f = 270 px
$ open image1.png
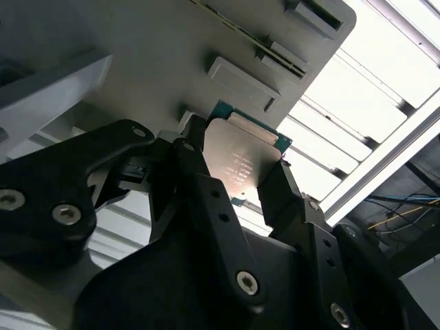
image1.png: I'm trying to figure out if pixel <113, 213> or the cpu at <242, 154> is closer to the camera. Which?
the cpu at <242, 154>
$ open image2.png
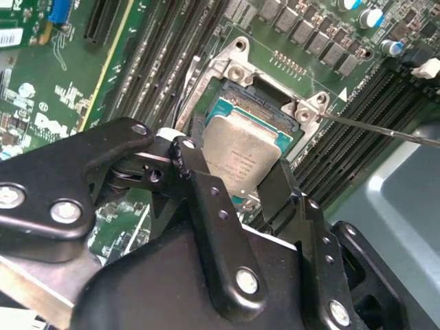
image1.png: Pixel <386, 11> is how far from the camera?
approximately 19.5cm
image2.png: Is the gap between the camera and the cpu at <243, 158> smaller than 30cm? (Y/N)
Y
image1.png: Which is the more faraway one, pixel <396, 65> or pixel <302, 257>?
pixel <396, 65>
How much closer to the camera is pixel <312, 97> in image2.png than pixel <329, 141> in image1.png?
9.1cm
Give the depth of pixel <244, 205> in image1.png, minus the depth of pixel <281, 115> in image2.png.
12.6cm
